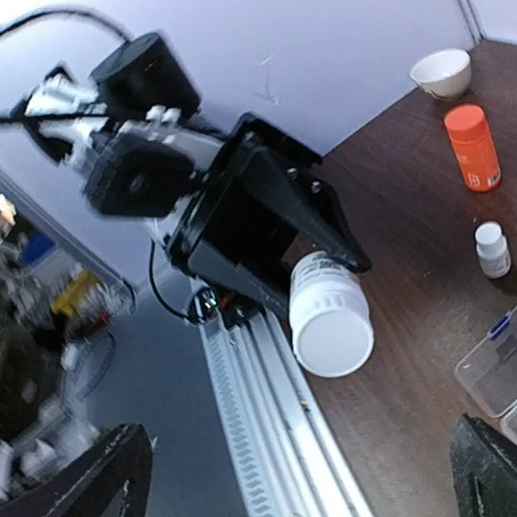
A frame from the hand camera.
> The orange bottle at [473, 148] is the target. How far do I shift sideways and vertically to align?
8.4 in right and 0.8 in up.
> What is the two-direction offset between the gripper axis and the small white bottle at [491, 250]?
To center the small white bottle at [491, 250] on the tool axis, the gripper moves 7.9 in right and 2.6 in down.
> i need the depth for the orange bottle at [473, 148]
I'd estimate 16.7 in.
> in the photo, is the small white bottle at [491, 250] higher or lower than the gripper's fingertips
In the photo, the small white bottle at [491, 250] appears higher than the gripper's fingertips.
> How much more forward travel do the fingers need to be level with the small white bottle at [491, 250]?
Estimated 10.4 in.
